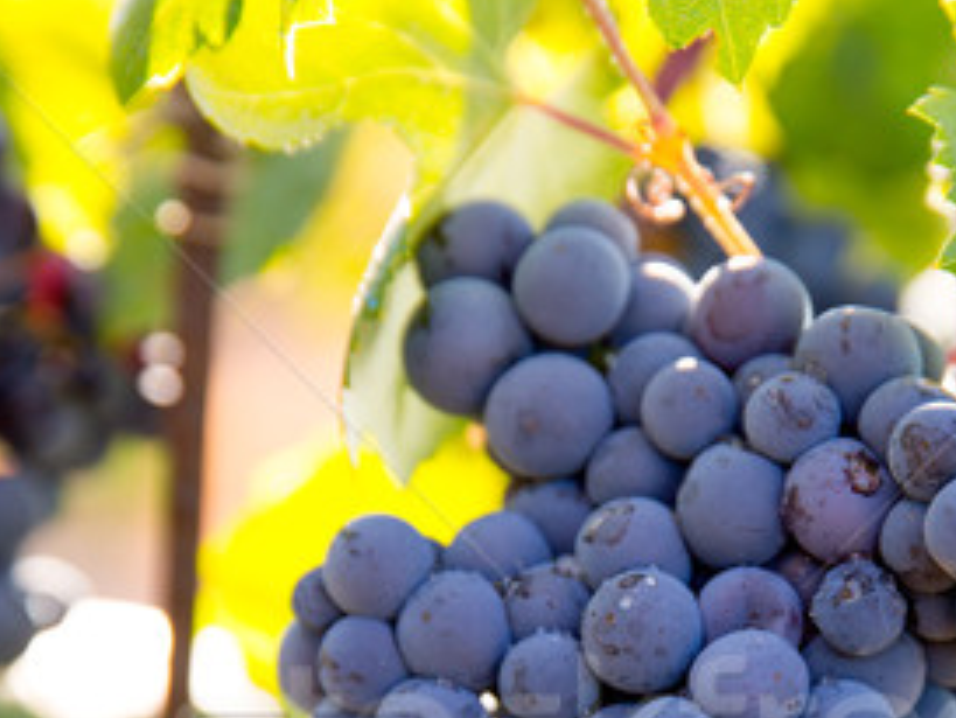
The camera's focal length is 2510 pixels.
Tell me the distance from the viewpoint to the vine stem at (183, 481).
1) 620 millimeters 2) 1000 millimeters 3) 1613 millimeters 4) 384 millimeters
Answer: 4
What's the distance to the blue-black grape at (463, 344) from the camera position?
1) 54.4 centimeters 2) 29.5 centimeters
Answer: 2
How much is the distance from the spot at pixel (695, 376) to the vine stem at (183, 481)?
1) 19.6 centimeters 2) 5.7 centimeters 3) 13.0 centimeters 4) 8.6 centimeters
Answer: 3
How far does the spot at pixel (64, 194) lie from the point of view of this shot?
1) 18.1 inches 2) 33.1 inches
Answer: 1
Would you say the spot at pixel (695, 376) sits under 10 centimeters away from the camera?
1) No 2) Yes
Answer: 1
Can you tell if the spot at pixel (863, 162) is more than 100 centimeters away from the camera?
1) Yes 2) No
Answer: 2
